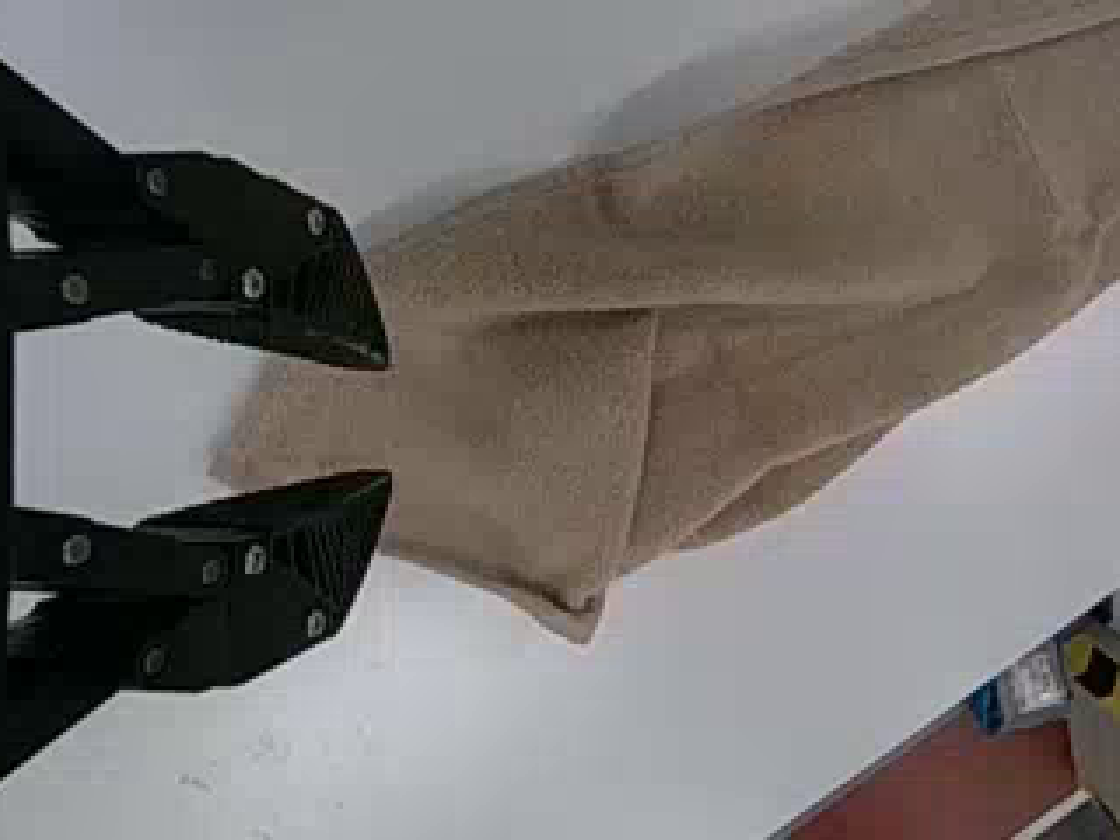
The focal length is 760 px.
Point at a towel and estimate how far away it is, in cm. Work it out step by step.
Location: (680, 316)
Edges: (727, 112), (900, 421)
Size in pixels = sqrt((900 - 727)**2 + (421 - 112)**2) = 354 px
Actual size ~ 16.7 cm
Depth = focal length * actual size / size in pixels = 760 * 16.7 / 354 = 35.9 cm
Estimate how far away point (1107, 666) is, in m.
2.056
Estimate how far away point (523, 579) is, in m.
0.356
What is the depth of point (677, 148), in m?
0.307
